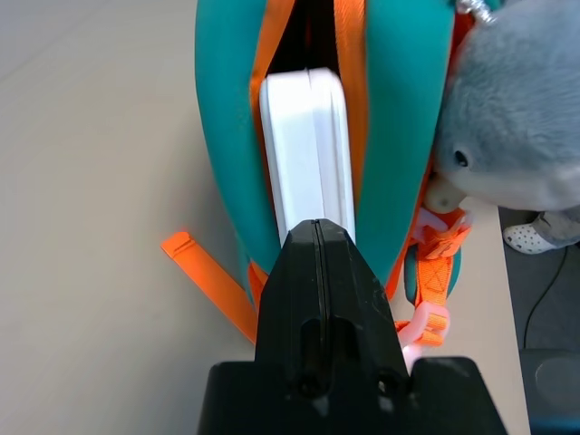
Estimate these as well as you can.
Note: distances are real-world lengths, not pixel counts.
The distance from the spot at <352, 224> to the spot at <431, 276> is 0.101 m.
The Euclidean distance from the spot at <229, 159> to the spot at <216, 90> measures 0.023 m.
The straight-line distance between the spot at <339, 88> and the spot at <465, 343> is 0.250 m.
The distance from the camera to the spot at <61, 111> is 0.378 m.
